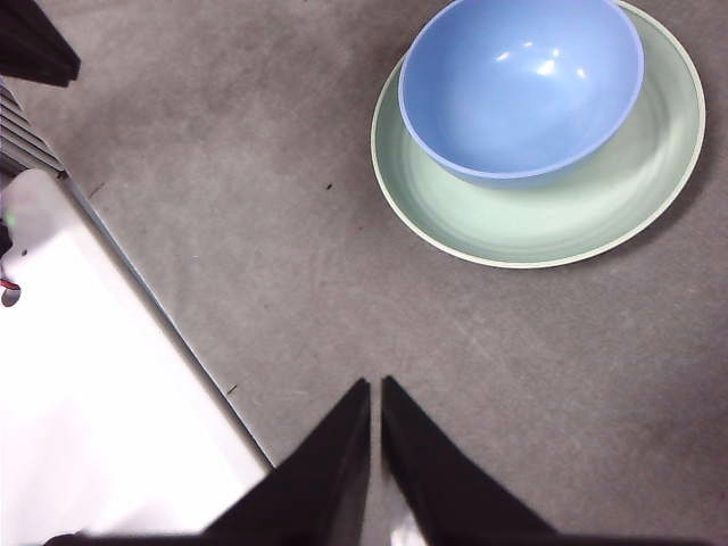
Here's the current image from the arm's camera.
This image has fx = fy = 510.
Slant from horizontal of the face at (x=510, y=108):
5°
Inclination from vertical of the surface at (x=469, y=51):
30°
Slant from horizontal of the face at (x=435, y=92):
64°
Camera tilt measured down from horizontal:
66°
